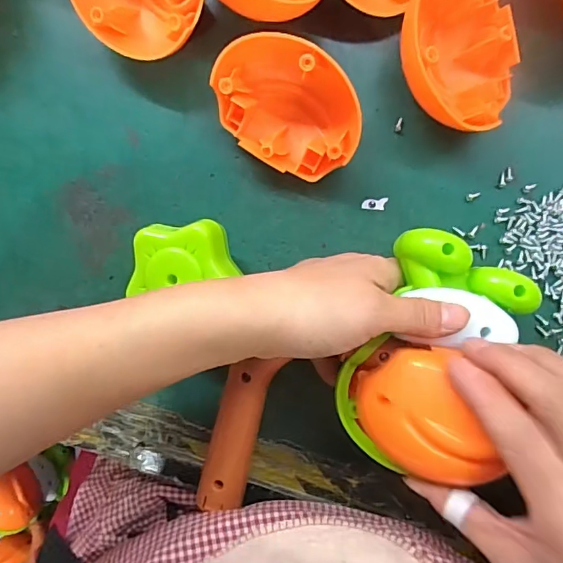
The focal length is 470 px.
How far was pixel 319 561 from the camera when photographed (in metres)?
0.232

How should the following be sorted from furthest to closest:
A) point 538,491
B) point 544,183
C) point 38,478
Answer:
point 38,478
point 544,183
point 538,491

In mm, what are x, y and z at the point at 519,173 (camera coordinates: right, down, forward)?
(151, -68, 299)

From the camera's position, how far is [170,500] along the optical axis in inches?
12.90

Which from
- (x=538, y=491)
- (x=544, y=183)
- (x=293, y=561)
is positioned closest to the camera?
(x=538, y=491)

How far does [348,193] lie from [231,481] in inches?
7.71

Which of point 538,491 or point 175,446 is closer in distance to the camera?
point 538,491

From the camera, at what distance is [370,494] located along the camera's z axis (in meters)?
0.317

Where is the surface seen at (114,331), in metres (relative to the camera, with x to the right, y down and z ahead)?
(-0.073, 0.022, 0.206)

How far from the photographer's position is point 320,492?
1.049ft

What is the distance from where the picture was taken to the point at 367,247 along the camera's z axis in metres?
0.311

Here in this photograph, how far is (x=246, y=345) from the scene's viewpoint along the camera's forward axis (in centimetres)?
21.5

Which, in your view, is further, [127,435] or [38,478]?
[38,478]

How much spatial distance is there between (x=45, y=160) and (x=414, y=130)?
0.247 metres

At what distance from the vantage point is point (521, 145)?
0.301 meters

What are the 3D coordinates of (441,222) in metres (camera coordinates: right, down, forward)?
(0.104, -0.038, 0.305)

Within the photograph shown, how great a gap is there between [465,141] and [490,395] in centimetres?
17.1

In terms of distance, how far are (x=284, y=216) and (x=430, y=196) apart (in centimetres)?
9.6

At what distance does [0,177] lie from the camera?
32.3 cm

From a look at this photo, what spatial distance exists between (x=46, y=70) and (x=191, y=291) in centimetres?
21.4

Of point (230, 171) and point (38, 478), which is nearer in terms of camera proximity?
point (230, 171)

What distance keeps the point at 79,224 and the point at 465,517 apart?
0.947 feet

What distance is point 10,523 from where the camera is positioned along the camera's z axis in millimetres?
619
